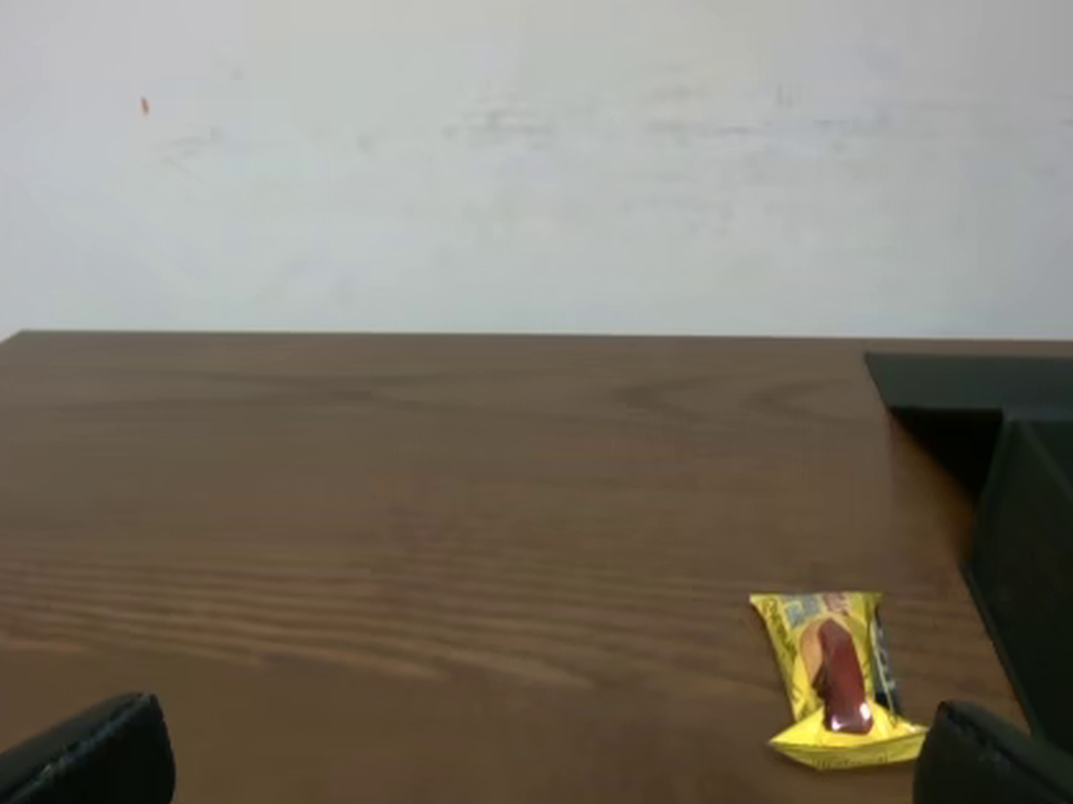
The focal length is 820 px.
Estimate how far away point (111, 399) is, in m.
0.57
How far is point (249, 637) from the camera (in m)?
0.35
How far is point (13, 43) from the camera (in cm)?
61.6
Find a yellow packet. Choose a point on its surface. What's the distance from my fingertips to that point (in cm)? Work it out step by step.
Where the fingertips would meet: pixel (531, 739), depth: about 9.5 cm
Yellow packet: pixel (851, 730), depth: about 27.1 cm
Forward = object depth - fingertip depth = 27.1 - 9.5 = 17.6 cm
Right of the fingertips: about 10.5 cm
Down from the fingertips: about 5.9 cm
Distance = sqrt(forward^2 + right^2 + down^2) = sqrt(17.6^2 + 10.5^2 + 5.9^2) = 21.3 cm
